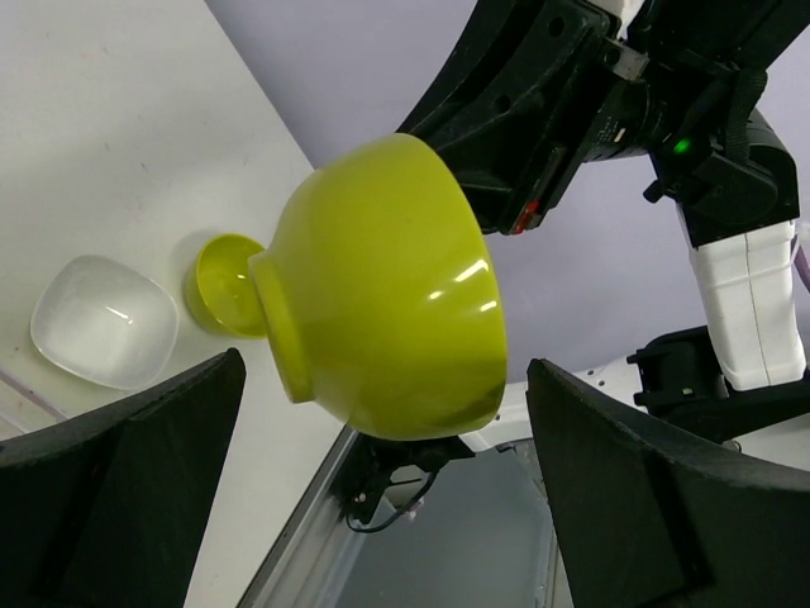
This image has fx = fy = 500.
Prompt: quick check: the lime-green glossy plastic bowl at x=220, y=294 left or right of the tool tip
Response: left

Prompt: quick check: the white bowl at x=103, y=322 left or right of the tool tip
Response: left

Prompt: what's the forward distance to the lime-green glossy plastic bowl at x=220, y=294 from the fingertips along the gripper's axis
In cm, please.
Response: 25.3

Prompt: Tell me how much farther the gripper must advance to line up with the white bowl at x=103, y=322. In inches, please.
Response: 6.7

